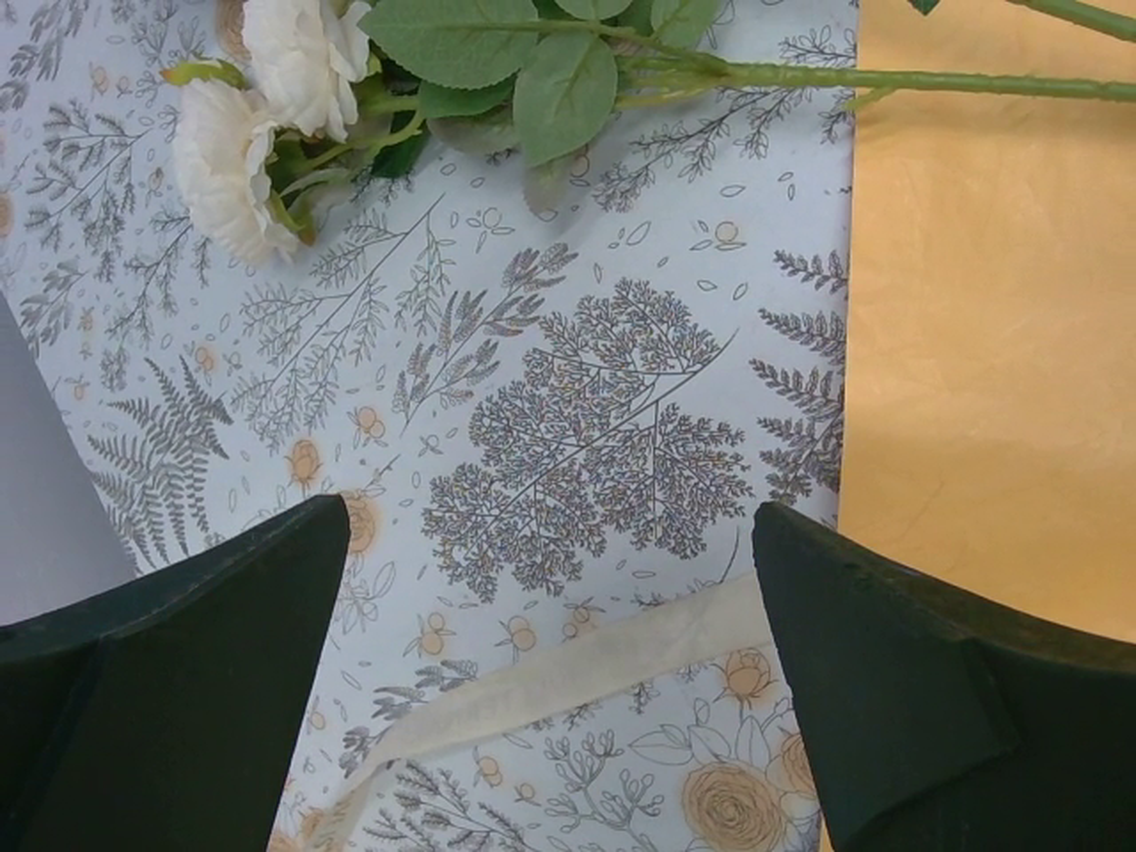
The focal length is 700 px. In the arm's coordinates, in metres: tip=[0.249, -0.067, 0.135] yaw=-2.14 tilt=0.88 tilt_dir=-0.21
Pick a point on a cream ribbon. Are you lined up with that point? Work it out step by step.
Cream ribbon: pixel (712, 622)
Going straight down, the gripper lands at: (678, 458)
Error right in the image ≈ 0.014 m
Error up in the image ≈ -0.061 m
Image right, in the arm's axes = (cos(yaw), sin(yaw)) = (cos(-2.14), sin(-2.14)) = (-0.539, -0.842)
Image up, in the arm's axes = (-sin(yaw), cos(yaw)) = (0.842, -0.539)
Move = error right × image right + error up × image up = 0.014 × (-0.539, -0.842) + (-0.061) × (0.842, -0.539) = (-0.059, 0.021) m
Goal = tip + move = (0.249, -0.067) + (-0.059, 0.021) = (0.190, -0.046) m
Distance to move = √((-0.059)² + 0.021²) = 0.063 m
Lined up (within 0.02 m)? 0.063 ≥ 0.02, so no
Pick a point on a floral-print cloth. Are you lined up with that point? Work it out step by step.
Floral-print cloth: pixel (554, 407)
Going straight down, the gripper lands at: (678, 458)
Error right in the image ≈ -0.050 m
Error up in the image ≈ 0.019 m
Image right, in the arm's axes = (cos(yaw), sin(yaw)) = (cos(-2.14), sin(-2.14)) = (-0.539, -0.842)
Image up, in the arm's axes = (-sin(yaw), cos(yaw)) = (0.842, -0.539)
Move = error right × image right + error up × image up = -0.050 × (-0.539, -0.842) + 0.019 × (0.842, -0.539) = (0.043, 0.032) m
Goal = tip + move = (0.249, -0.067) + (0.043, 0.032) = (0.292, -0.035) m
Distance to move = √(0.043² + 0.032²) = 0.054 m
Lined up (within 0.02 m)? 0.054 ≥ 0.02, so no
